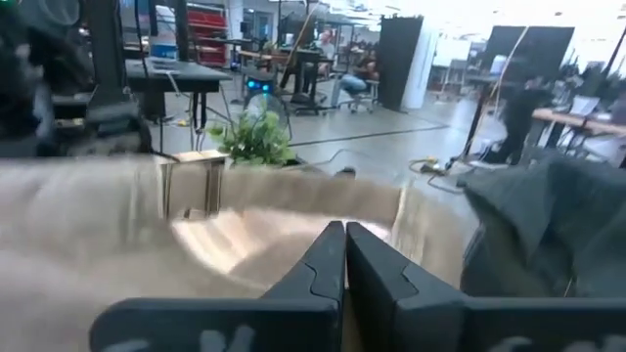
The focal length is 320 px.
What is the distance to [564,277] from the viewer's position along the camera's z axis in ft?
0.968

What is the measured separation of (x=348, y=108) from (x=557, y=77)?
114.24 inches

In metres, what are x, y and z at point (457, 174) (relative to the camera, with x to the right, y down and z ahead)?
(1.486, -0.032, 3.286)

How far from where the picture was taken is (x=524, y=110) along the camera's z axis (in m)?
2.893

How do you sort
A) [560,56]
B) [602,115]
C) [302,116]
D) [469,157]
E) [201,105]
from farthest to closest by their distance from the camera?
[302,116], [469,157], [560,56], [602,115], [201,105]

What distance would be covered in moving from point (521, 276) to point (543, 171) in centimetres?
11.0

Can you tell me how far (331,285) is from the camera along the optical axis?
2.49 inches

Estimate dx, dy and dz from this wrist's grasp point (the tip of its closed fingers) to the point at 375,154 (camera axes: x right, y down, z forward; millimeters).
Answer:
(674, -284, 3459)

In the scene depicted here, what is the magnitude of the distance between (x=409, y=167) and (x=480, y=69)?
1169 mm

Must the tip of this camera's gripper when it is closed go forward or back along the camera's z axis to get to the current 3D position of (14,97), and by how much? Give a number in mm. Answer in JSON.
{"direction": "forward", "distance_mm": 122}

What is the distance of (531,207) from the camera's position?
313 millimetres

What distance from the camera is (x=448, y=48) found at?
4.490m

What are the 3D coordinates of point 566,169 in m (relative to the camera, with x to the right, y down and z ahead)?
(0.261, -0.008, 0.324)

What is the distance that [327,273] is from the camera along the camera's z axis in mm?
68

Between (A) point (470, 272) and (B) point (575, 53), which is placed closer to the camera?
(A) point (470, 272)

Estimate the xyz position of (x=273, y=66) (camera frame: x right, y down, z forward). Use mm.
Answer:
(-590, -1606, 4601)

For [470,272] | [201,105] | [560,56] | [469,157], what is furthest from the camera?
[469,157]

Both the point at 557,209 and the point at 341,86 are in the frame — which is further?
the point at 341,86

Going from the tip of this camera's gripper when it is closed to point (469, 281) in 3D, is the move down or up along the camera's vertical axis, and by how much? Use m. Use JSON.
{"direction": "down", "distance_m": 0.087}

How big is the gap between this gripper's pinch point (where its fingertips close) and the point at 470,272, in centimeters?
27.0

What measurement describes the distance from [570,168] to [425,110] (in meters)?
4.922

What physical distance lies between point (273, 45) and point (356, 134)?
1.773m

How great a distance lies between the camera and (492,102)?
314.3cm

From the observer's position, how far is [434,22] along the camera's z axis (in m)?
4.511

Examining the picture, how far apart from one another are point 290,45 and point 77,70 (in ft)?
14.810

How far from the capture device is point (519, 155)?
3044 mm

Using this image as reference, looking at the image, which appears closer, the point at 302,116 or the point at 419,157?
the point at 419,157
